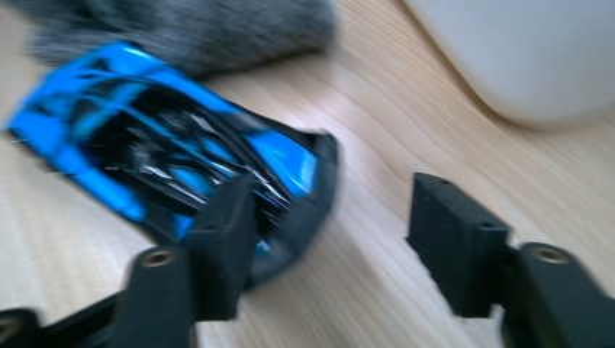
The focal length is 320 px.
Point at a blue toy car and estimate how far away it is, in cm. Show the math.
Pixel: (125, 126)
Opposite edges: (142, 225), (205, 88)
Apparent span = sqrt((205 - 142)^2 + (225 - 88)^2) = 151 px
True span ≈ 6.3 cm
Distance = focal length * true span / apparent span = 320 * 6.3 / 151 = 13.4 cm
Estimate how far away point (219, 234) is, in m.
0.068
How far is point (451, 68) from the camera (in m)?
0.178
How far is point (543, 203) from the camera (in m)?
0.142
